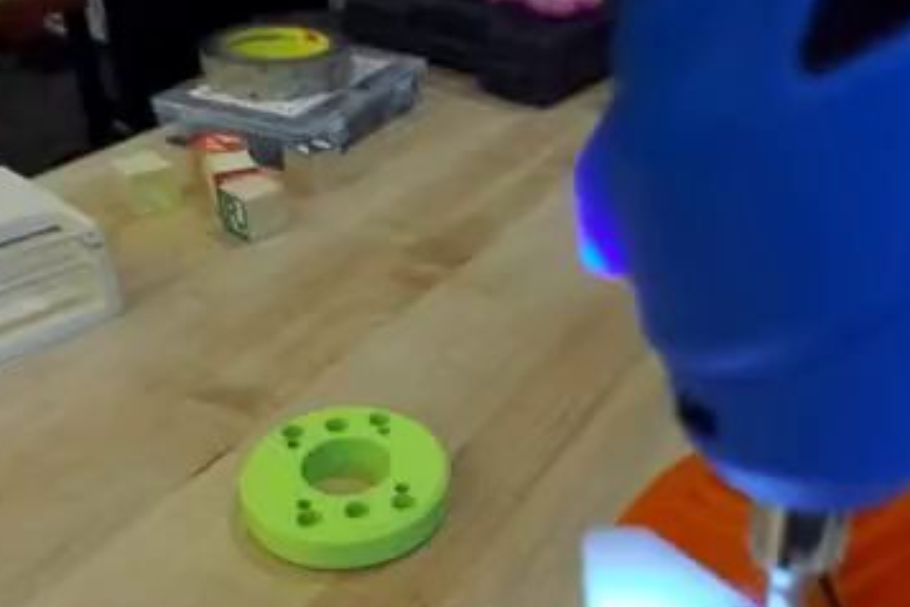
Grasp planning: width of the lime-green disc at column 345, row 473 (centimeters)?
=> 8.5 cm
